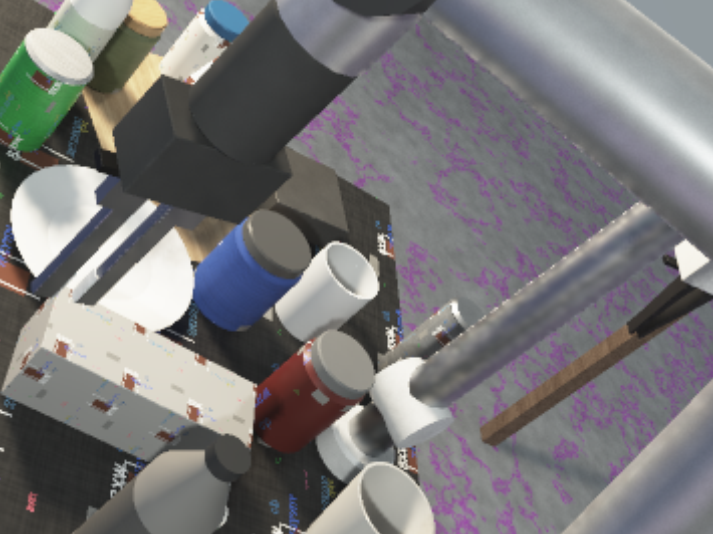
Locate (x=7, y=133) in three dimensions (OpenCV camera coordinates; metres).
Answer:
(-0.346, -0.132, 1.019)

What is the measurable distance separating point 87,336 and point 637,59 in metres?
0.57

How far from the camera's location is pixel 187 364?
917 millimetres

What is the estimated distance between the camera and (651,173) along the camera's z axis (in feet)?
1.39

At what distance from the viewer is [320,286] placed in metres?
1.12

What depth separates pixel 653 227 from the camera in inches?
34.94

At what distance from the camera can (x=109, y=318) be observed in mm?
887

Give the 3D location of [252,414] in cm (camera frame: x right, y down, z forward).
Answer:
(-9.2, 13.0, 93.3)

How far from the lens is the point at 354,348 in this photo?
1012mm

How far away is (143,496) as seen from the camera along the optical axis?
0.73 metres

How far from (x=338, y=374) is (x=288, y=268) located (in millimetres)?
125

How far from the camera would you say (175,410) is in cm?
87.6

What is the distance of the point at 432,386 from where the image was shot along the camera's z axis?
100.5cm

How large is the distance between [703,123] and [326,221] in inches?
34.11

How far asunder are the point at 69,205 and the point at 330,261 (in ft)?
0.98

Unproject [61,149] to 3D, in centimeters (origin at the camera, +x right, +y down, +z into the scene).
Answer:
(-31.0, -12.3, 108.7)
